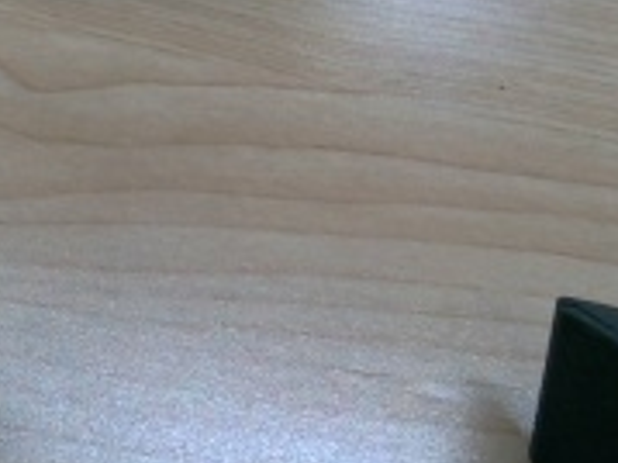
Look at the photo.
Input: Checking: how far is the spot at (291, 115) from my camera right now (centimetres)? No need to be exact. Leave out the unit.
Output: 14
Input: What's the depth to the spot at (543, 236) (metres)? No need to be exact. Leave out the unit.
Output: 0.13
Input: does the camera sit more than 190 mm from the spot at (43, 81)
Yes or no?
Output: no
